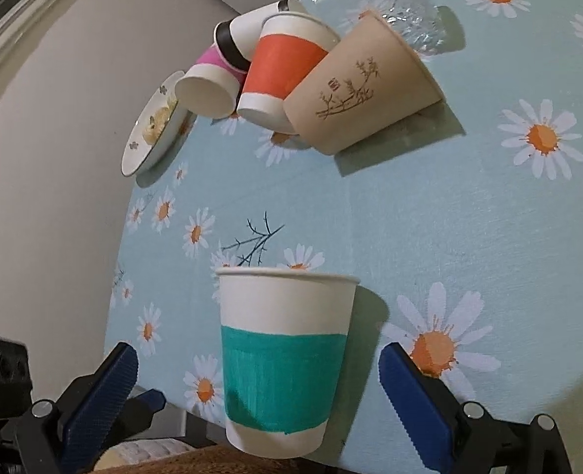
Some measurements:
Prompt: Looking at this photo, would you say the spot at pixel [348, 155] is nearer to the camera than the teal-banded cup at [284, 360]? Write 1 for yes and 0 for no.
Response: 0

Prompt: Estimate the extra distance from the camera to the spot at pixel [189, 256] compared with the spot at pixel [353, 449].
Response: The spot at pixel [189, 256] is farther by 16.2 cm.

Prompt: Verify: the spot at pixel [180, 313] has smaller depth from the camera than the spot at pixel [282, 278]. Write 1 for yes and 0 for no.
Response: 0

Prompt: What is the depth value of the spot at pixel [210, 43]?
Response: 110.9 cm from the camera.

